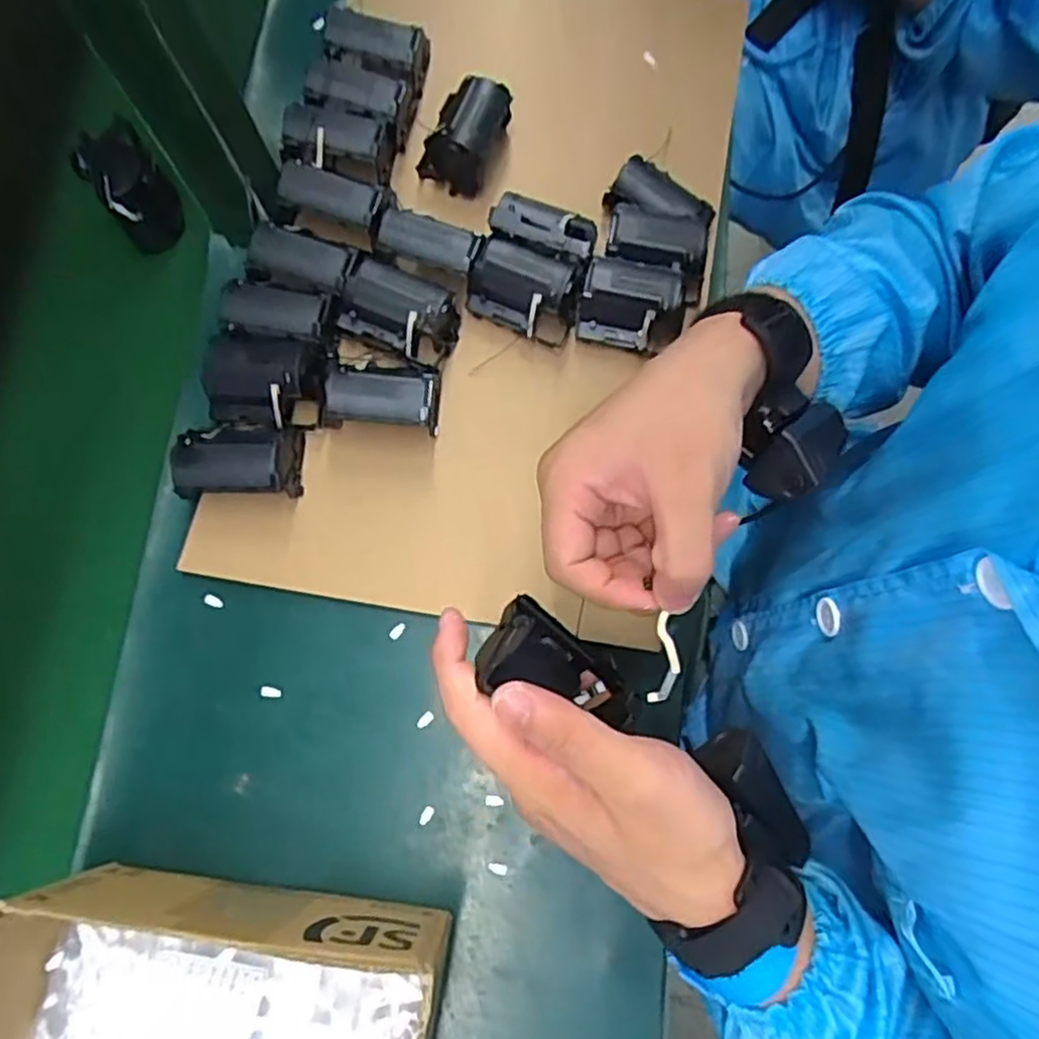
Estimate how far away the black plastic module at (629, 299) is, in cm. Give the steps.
Endpoints: (579, 296), (683, 317)
Actual size ≈ 7.1 cm
Size in pixels = √((683 - 579)² + (317 - 296)²) = 106 px
Focal length ≈ 720 px
Depth = focal length × actual size / size in pixels = 720 × 7.1 / 106 = 48.2 cm
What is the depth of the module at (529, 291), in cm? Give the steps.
Endpoints: (468, 273), (575, 308)
Actual size ≈ 7.6 cm
Size in pixels = √((575 - 468)² + (308 - 273)²) = 113 px
Depth = focal length × actual size / size in pixels = 720 × 7.6 / 113 = 48.4 cm
